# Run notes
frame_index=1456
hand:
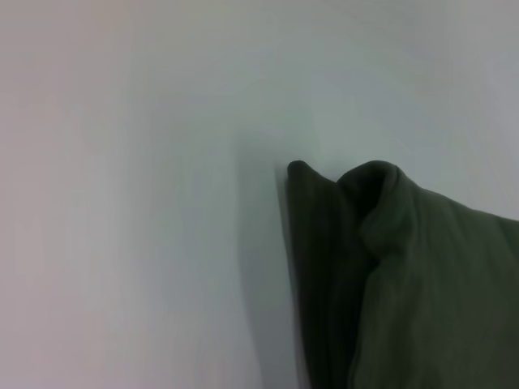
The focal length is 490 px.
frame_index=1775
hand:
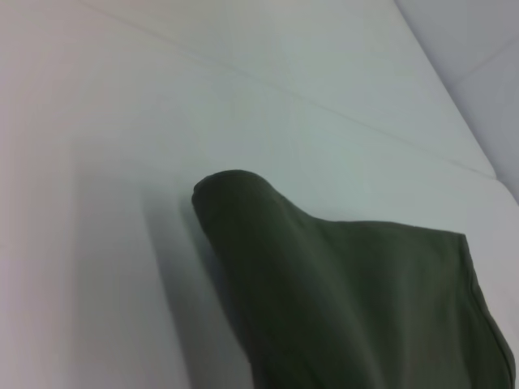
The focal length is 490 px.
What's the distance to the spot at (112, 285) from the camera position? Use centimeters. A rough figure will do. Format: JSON {"answer_cm": 21}
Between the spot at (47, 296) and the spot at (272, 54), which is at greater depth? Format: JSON {"answer": "spot at (272, 54)"}
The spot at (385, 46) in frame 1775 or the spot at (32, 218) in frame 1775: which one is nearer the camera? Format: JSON {"answer": "spot at (32, 218) in frame 1775"}
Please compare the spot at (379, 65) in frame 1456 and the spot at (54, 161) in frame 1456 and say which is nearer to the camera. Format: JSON {"answer": "spot at (54, 161) in frame 1456"}
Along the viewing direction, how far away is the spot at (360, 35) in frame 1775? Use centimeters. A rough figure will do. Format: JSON {"answer_cm": 70}
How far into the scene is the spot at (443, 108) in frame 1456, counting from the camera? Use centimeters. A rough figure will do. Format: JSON {"answer_cm": 41}
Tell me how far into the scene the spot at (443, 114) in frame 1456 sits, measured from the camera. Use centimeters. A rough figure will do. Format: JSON {"answer_cm": 41}
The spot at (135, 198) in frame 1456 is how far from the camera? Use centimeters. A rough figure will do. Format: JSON {"answer_cm": 20}
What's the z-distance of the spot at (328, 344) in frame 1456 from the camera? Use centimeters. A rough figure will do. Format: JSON {"answer_cm": 22}
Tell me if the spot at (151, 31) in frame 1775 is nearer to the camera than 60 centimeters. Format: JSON {"answer": true}
